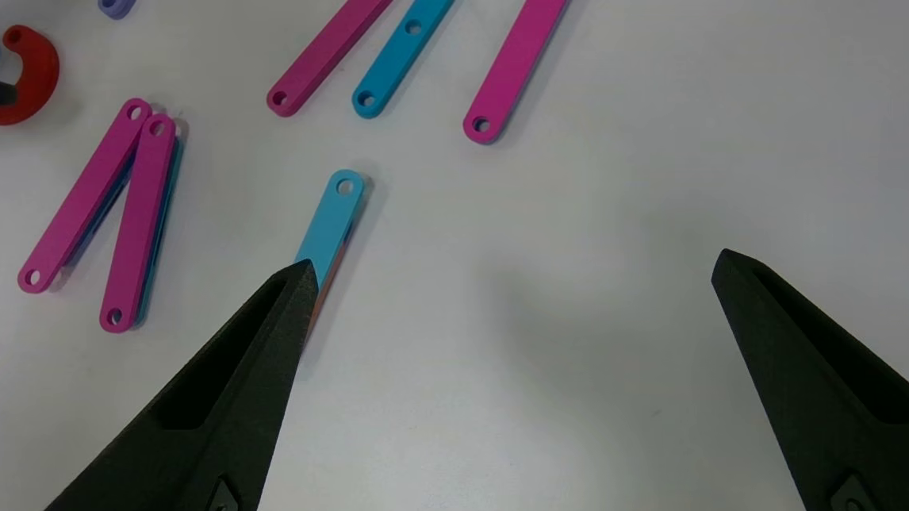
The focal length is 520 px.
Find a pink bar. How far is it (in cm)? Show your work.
Location: (498, 113)
Opposite edges: (496, 58), (530, 75)
Size in the image = √((530 - 496)² + (75 - 58)²) = 38 px
Physical size ≈ 2.1 cm
Distance from the camera = focal length · physical size / size in the image = 520 · 2.1 / 38 = 28.7 cm
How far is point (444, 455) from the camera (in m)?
0.256
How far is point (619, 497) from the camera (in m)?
0.241
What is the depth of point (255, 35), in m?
0.317
